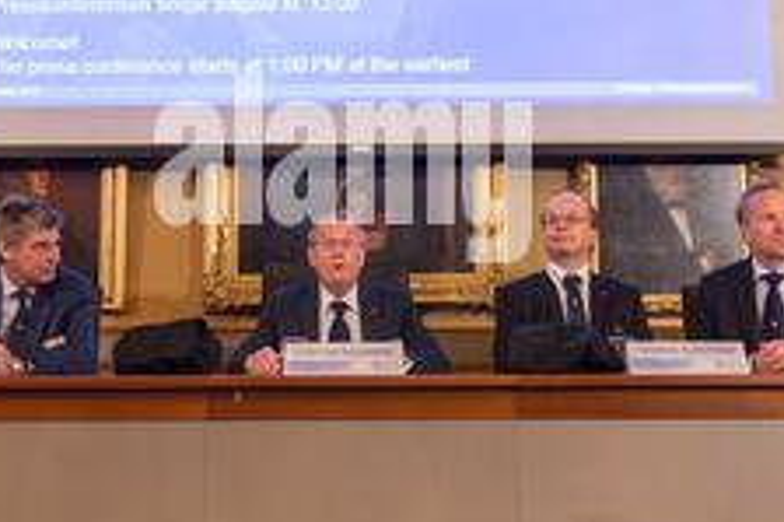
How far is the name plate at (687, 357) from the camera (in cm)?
285.5
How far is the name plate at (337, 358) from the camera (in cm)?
283.8
